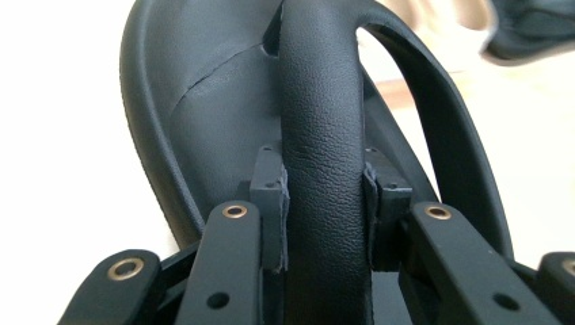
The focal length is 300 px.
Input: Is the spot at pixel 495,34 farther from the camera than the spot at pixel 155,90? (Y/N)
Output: Y
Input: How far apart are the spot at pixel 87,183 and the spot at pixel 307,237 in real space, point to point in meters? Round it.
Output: 0.15 m
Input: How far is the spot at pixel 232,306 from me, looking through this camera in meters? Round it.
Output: 0.05 m
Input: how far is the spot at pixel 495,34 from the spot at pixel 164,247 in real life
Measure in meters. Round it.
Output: 0.40 m
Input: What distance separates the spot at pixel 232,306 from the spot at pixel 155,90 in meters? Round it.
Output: 0.07 m
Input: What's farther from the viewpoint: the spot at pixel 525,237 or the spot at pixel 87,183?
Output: the spot at pixel 525,237
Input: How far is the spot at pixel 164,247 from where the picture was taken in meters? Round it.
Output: 0.17 m
